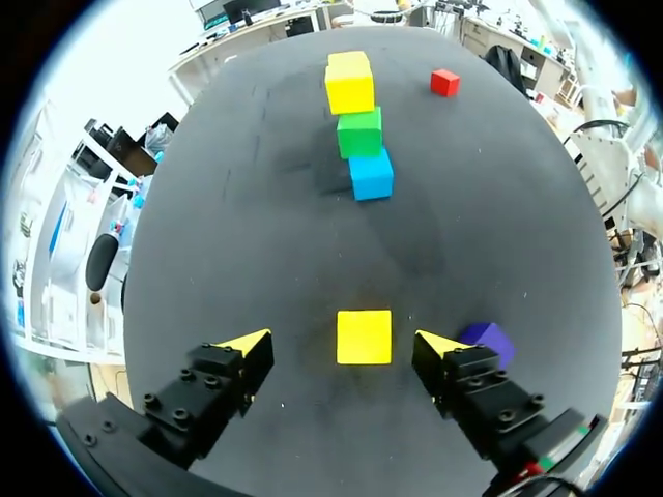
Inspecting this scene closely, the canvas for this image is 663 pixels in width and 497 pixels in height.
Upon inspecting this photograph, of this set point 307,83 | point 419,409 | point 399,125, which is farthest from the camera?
point 307,83

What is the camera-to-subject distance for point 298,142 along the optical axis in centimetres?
21.0

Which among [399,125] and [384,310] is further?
[399,125]

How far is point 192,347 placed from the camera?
15.0 cm

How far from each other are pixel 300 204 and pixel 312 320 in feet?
0.317

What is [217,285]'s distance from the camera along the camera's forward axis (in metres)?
0.167

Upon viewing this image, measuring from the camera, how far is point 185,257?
0.181 metres

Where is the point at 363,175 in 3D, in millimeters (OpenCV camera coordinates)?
(15, -55, 148)

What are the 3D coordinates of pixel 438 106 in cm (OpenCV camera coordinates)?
(12.3, -18.7, 21.1)

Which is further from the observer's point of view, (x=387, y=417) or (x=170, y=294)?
(x=170, y=294)

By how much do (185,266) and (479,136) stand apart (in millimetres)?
349

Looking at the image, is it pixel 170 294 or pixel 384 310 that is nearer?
pixel 384 310

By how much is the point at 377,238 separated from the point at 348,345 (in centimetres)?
8.3

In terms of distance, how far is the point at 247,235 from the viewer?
0.179 m

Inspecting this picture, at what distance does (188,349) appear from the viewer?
0.150 meters

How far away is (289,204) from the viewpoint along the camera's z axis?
184 mm

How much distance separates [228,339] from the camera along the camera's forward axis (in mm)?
150

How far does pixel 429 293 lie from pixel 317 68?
0.388 metres

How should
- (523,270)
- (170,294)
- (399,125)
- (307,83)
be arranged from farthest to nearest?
(307,83), (399,125), (170,294), (523,270)

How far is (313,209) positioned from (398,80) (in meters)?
0.252

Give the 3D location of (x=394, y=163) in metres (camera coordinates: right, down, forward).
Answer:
(0.048, -0.083, 0.186)

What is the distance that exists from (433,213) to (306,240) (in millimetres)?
105

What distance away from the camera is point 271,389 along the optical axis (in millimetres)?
134
